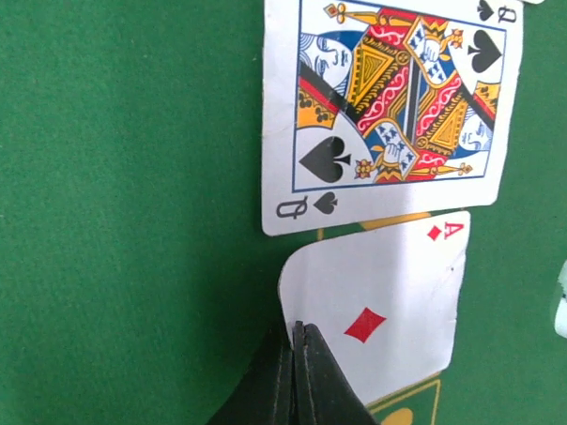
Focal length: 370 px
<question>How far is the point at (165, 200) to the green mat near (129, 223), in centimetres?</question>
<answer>0.8 cm</answer>
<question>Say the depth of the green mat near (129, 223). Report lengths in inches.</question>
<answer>2.8 in</answer>
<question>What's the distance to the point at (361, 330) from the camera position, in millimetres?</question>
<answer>106 mm</answer>
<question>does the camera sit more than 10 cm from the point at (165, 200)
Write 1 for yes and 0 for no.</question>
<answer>0</answer>
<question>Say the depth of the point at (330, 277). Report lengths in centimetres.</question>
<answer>9.6 cm</answer>
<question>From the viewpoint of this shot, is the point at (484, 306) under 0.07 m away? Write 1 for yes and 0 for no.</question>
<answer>0</answer>
